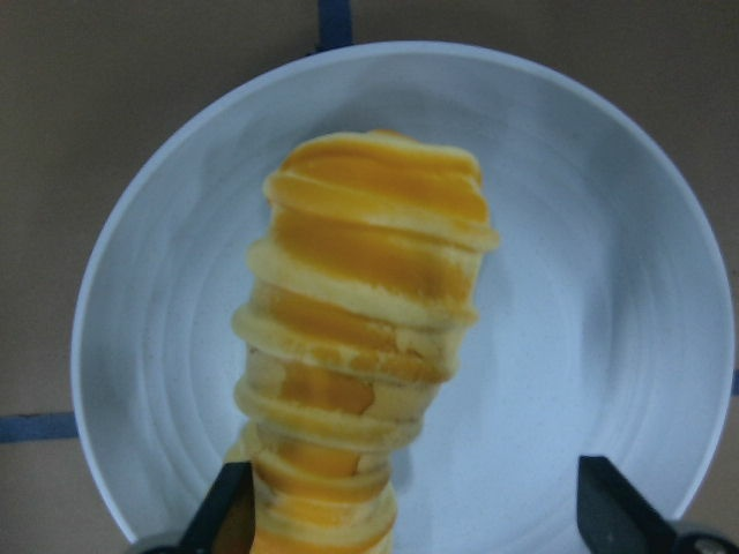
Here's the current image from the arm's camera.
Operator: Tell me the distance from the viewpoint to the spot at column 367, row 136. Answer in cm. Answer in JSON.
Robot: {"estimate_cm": 13.7}
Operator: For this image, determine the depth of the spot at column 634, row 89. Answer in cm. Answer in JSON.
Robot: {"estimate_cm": 17.3}
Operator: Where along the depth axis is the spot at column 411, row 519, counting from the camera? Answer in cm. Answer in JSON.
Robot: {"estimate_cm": 19.9}
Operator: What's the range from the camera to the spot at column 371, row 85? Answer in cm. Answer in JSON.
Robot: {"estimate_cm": 14.9}
